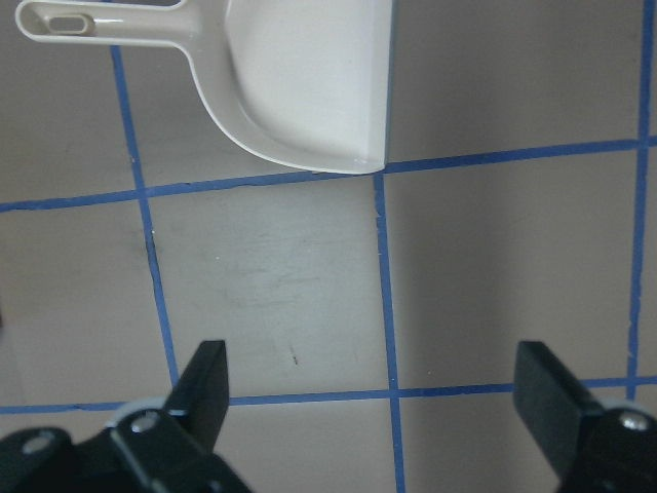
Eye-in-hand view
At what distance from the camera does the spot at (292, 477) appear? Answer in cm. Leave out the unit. 52.0
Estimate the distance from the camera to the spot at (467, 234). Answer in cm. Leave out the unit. 47.0
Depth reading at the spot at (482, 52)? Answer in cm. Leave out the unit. 44.4
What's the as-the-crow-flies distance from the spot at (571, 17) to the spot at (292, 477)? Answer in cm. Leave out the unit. 53.9
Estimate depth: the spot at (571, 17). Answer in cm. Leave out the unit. 43.3
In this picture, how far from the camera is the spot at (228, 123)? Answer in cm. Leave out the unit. 46.5
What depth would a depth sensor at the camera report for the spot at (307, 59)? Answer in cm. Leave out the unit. 45.3
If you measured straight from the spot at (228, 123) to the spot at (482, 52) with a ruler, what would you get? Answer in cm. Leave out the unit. 25.1
